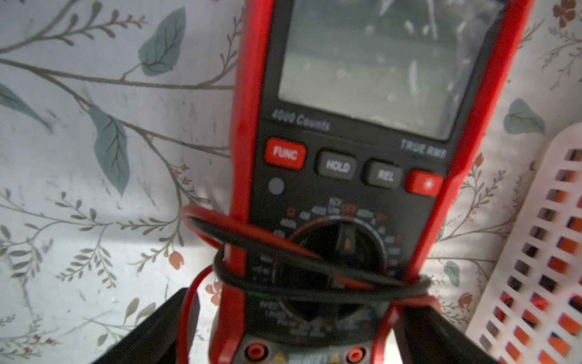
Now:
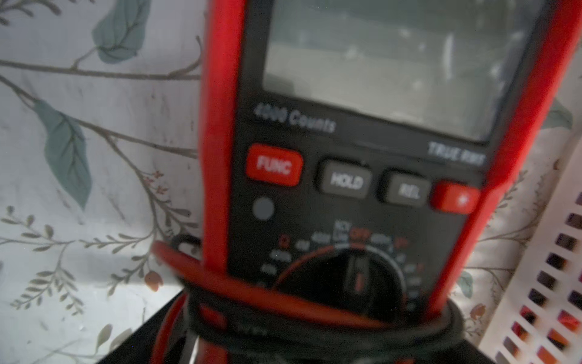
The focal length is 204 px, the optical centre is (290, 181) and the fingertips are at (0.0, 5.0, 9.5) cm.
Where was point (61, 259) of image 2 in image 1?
[101, 238]
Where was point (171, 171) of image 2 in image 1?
[195, 165]
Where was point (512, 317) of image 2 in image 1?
[494, 303]
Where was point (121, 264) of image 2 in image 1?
[150, 244]
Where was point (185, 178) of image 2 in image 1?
[206, 171]
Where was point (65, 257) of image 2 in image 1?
[104, 237]
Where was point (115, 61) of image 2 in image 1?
[155, 74]
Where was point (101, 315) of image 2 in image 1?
[131, 289]
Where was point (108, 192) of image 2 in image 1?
[143, 182]
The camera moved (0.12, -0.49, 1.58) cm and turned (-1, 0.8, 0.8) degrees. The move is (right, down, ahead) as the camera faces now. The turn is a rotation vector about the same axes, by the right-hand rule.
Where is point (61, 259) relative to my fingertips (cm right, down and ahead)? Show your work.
In image 1: (101, 238)
Lens distortion: small
Without the rotation = (101, 238) rotated by (1, -0.8, -0.8) degrees = (97, 238)
Shift in x = 97 - 61 = 36 px
Pixels from centre = 97 - 290 = -193 px
Depth = (focal length × move right - pixels from centre × move ahead) / shift = (204 × 0.12 - (-193) × 1.58) / 36 = (24.48 - (-304.94)) / 36 = 329.42 / 36 = 9.2 cm
Right of the camera ≈ -10.3 cm
Down from the camera ≈ 3.3 cm
From the fingertips = (right, down, depth) - fingertips = (-10.3, 3.3, 9.2) - (0.0, 5.0, 9.5) = (-10.3, -1.7, -0.3) cm
Between the fingers? no
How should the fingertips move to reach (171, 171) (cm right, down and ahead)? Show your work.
In image 1: (195, 165)
Lens distortion: small
Without the rotation = (195, 165) rotated by (1, -0.8, -0.8) degrees = (191, 163)
Shift in x = 191 - 171 = 20 px
Pixels from centre = 191 - 290 = -99 px
Depth = (focal length × move right - pixels from centre × move ahead) / shift = (204 × 0.12 - (-99) × 1.58) / 20 = (24.48 - (-156.42)) / 20 = 180.9 / 20 = 9.0 cm
Right of the camera = (x - centre x) × depth / focal length = (171 - 290) × 9.0 / 204 = -5.2 cm
Down from the camera = (y - centre y) × depth / focal length = (171 - 181) × 9.0 / 204 = -0.4 cm
From the fingertips = (right, down, depth) - fingertips = (-5.2, -0.4, 9.0) - (0.0, 5.0, 9.5) = (-5.2, -5.4, -0.5) cm
Between the fingers? no
